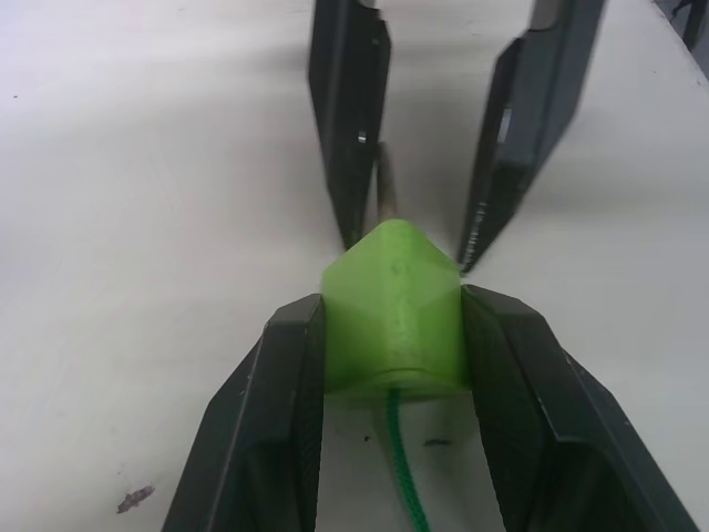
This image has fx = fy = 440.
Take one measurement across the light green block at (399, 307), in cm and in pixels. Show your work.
True size ~ 2.8 cm
Endpoints: (327, 311), (460, 305)
Size in the image = sqrt((460 - 327)**2 + (311 - 305)**2) = 133 px
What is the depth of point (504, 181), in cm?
9.0
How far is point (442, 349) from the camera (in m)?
0.080
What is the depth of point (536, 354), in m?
0.067
